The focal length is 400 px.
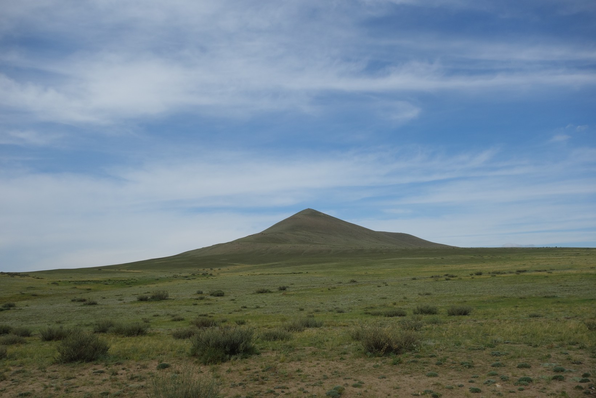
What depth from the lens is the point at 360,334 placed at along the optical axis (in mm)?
15367

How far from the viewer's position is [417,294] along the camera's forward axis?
35.9 meters

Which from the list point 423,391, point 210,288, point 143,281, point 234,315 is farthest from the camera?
point 143,281

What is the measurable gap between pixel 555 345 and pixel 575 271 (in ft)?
152

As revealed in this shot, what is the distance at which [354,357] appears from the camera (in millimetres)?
13602

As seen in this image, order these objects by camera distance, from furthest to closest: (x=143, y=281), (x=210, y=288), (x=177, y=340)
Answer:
1. (x=143, y=281)
2. (x=210, y=288)
3. (x=177, y=340)

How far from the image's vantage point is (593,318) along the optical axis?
17.2 metres

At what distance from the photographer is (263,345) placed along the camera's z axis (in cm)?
1591

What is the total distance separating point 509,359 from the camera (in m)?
12.1

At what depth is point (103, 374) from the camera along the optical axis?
501 inches

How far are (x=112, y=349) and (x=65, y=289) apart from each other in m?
53.9

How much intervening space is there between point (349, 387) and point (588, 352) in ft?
24.8

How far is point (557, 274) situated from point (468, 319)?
1387 inches

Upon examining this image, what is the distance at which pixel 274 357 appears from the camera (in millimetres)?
14133

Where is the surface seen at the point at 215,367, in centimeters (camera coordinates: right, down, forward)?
(-265, 542, 1297)

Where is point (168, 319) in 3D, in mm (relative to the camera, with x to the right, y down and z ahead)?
(-8608, 7969, 26781)

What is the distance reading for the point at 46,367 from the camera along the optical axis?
13.5 m

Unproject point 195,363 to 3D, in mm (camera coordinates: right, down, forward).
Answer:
(-3455, 5557, 13609)

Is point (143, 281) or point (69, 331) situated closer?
point (69, 331)

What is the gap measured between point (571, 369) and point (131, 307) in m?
32.9

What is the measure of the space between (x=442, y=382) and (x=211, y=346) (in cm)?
769

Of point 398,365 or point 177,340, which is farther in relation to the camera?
point 177,340

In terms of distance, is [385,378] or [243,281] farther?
[243,281]
